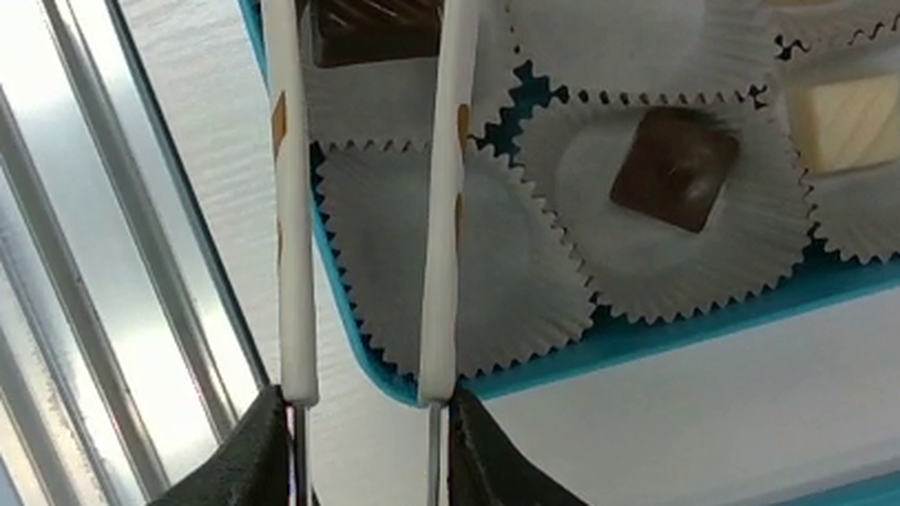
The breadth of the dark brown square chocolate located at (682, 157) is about 1.0in.
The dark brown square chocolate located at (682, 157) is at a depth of 9.0in.
